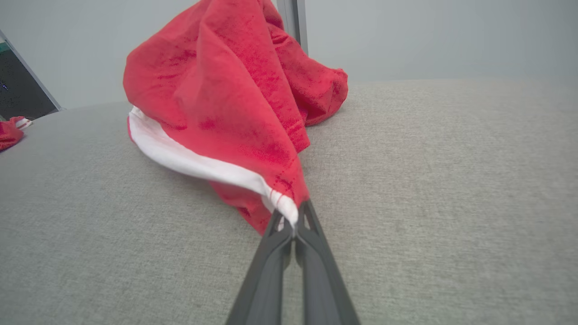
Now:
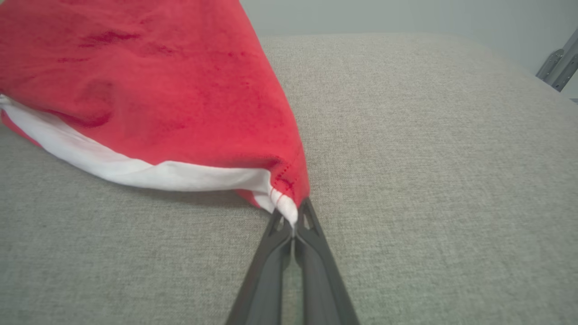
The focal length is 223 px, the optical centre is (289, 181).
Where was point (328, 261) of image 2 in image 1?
on the gripper
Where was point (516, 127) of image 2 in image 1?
out of view
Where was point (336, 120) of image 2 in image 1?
[510, 201]
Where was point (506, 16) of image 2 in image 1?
out of view
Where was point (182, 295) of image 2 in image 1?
out of view
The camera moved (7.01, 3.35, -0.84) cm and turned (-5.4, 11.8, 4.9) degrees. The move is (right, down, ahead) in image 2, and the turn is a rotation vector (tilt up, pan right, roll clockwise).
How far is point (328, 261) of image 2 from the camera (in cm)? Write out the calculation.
Same point in image 1: it moves with the camera, so can't triangulate
Depth by eye ~ 6.8 cm
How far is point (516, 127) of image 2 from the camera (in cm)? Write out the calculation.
Same point in image 1: out of view, so can't triangulate
Depth by eye ~ 15.3 cm
